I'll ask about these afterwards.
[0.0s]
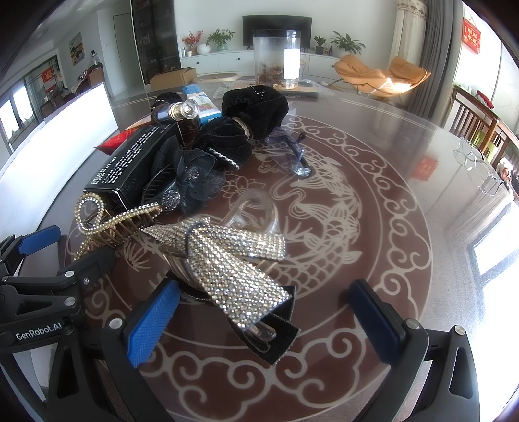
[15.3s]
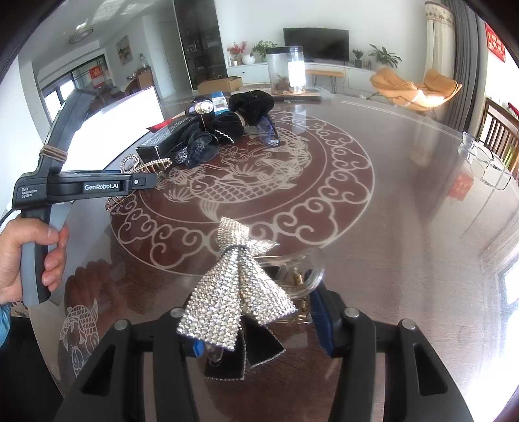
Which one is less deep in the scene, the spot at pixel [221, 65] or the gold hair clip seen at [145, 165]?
gold hair clip seen at [145, 165]
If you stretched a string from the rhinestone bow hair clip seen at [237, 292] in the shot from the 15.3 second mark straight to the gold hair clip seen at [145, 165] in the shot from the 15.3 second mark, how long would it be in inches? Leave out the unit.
8.6
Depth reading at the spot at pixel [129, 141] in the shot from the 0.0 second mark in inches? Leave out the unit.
6.4
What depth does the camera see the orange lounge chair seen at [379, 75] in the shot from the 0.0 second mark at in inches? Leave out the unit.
42.1
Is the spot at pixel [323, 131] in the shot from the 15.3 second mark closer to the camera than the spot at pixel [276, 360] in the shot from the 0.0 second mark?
no
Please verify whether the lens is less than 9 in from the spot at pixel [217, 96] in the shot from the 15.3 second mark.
no
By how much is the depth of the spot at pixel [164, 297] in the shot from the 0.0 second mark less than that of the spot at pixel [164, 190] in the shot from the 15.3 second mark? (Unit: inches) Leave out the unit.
5.0
